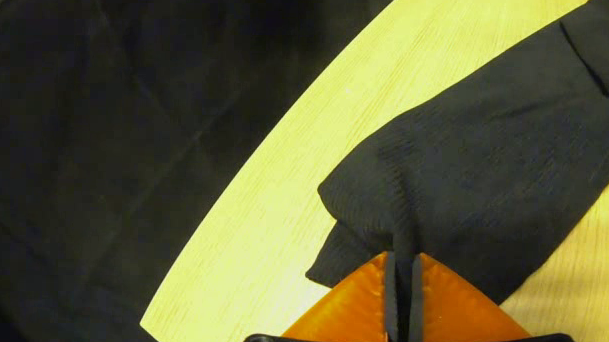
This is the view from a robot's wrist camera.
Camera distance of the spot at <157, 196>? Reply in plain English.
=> The spot at <157, 196> is at a depth of 42.7 cm.
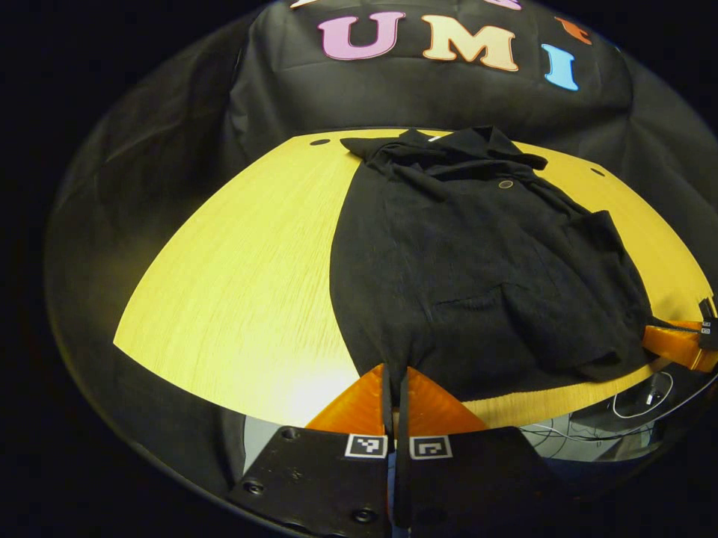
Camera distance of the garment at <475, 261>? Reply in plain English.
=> The garment at <475, 261> is at a depth of 18.0 cm.
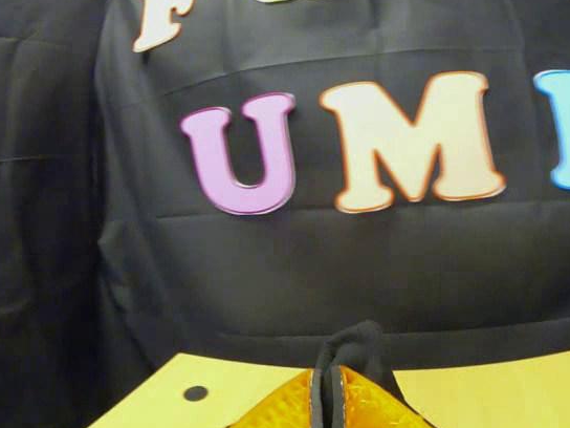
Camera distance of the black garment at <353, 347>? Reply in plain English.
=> The black garment at <353, 347> is at a depth of 15.7 cm.
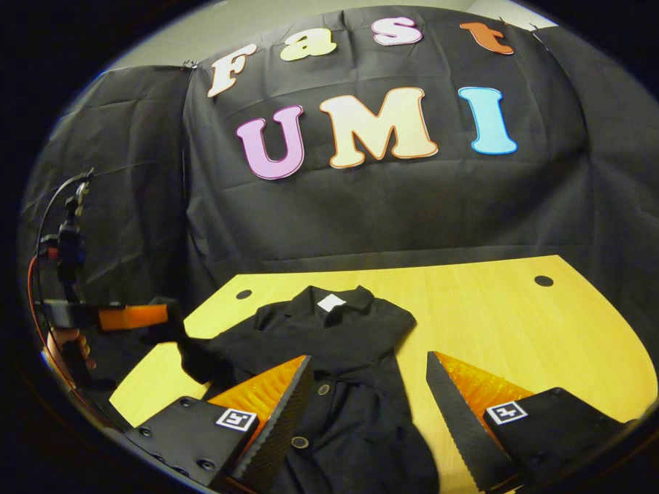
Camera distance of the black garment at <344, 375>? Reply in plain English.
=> The black garment at <344, 375> is at a depth of 29.9 cm.
